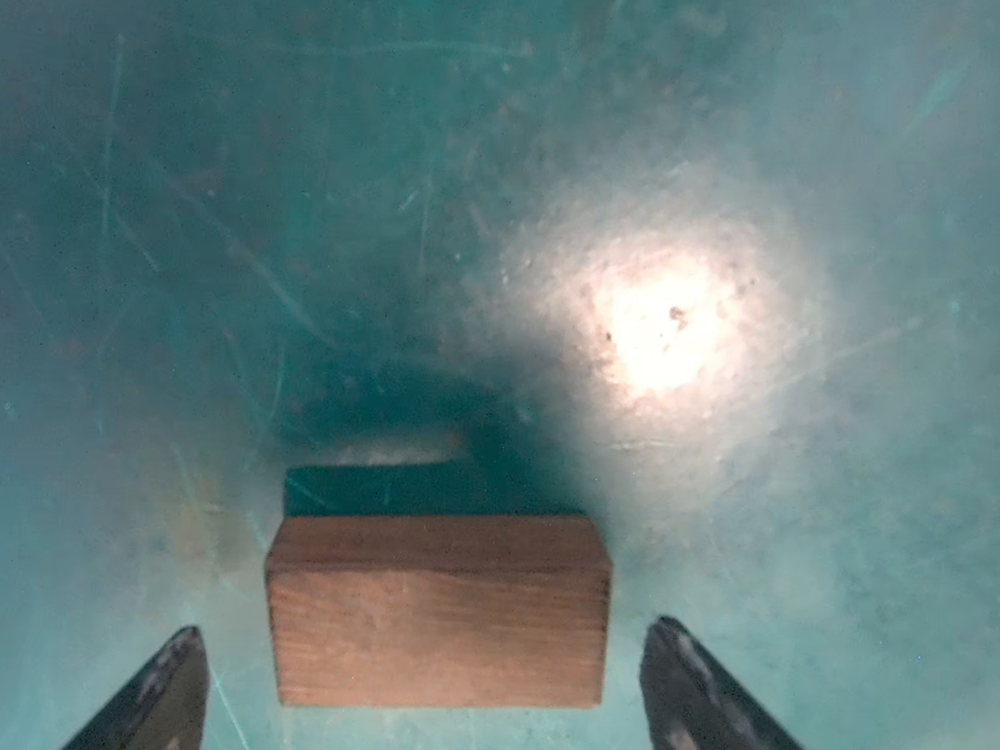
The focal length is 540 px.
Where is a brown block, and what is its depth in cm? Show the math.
Position in the image: (420, 611)
Opposite edges: (269, 612), (607, 612)
Size in pixels = 607 - 269 = 338 px
Real size ≈ 5.9 cm
Distance from the camera = focal length × real size / size in pixels = 540 × 5.9 / 338 = 9.4 cm
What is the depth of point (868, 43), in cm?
8.1
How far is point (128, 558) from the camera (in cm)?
11.1
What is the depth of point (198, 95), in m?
0.086
